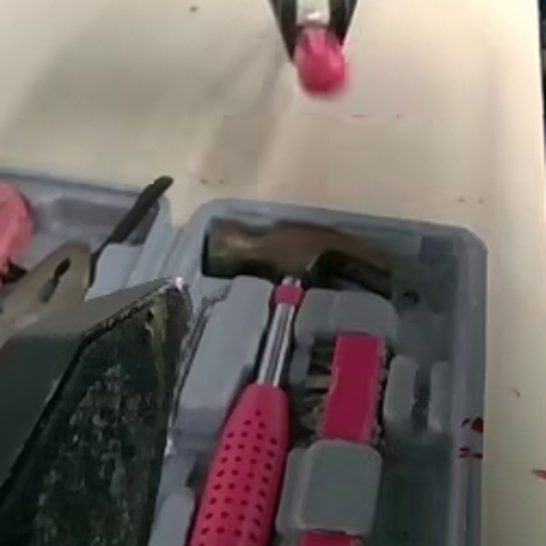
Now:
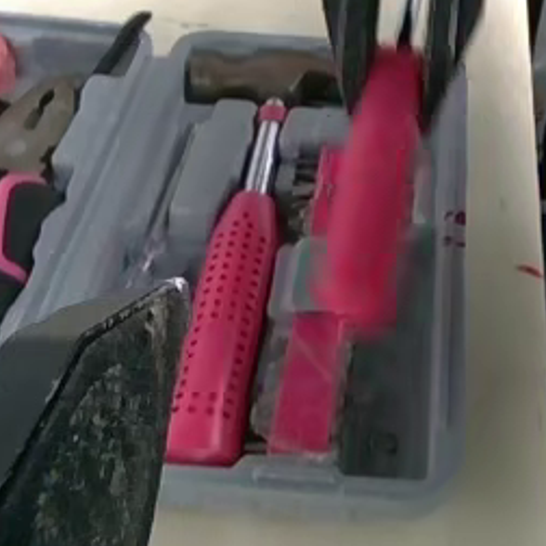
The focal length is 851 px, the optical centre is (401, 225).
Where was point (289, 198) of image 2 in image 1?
[302, 391]
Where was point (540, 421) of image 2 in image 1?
out of view
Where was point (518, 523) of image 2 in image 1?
out of view
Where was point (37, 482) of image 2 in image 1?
on the gripper
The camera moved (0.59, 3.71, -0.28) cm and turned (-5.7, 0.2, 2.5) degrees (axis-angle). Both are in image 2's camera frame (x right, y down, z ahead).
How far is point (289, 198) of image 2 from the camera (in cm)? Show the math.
Same point in image 1: (302, 391)
Lens distortion: small
With the camera's turn undone = (302, 391) rotated by (5.7, -0.2, -2.5) degrees = (306, 309)
Shift in y = 309 − 198 = 111 px
Pixels from centre = 309 − 225 = 84 px
Depth = (focal length × move down − pixels from centre × move ahead) / shift = (851 × 3.71 − 84 × (-0.28)) / 111 = (3157.21 − (-23.52)) / 111 = 3180.73 / 111 = 28.7 cm
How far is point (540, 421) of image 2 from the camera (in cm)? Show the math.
Same point in image 1: out of view, so can't triangulate
Estimated depth ≈ 24.7 cm
